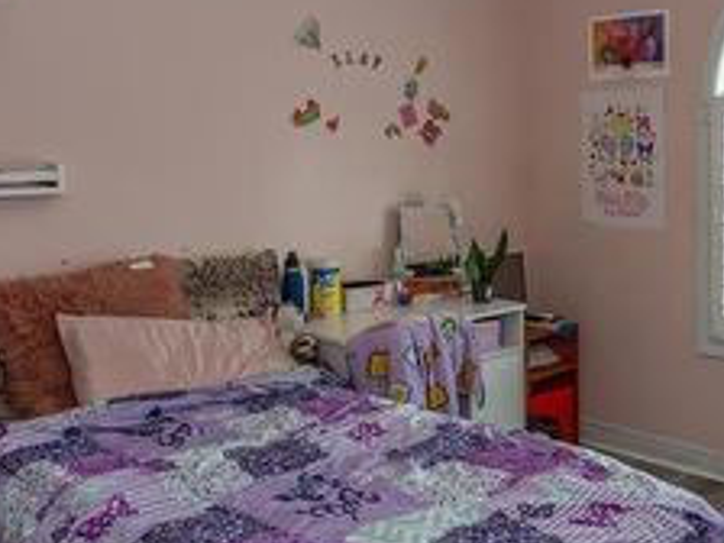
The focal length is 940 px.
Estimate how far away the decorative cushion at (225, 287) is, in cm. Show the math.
Opposite edges: (184, 283), (279, 283)
Actual size ≈ 32.1 cm
Apparent size = 279 − 184 = 95 px
Distance from the camera = focal length × actual size / apparent size = 940 × 32.1 / 95 = 317.6 cm
